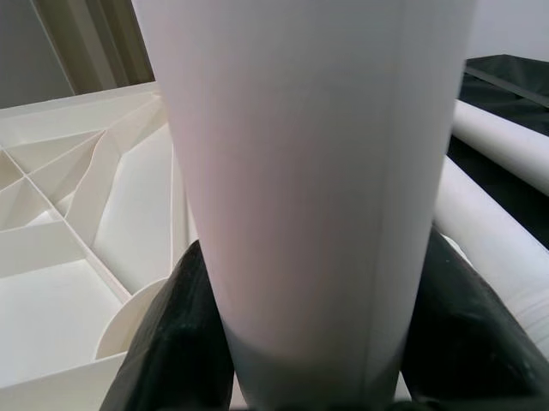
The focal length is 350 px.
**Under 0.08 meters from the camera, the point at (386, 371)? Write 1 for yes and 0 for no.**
1

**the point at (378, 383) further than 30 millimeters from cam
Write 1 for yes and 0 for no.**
1

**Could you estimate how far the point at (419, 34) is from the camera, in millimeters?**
45 millimeters

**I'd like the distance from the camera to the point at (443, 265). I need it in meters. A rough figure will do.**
0.06 meters

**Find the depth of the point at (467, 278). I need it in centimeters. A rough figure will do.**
6 centimeters

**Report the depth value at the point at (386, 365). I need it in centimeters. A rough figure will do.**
6 centimeters

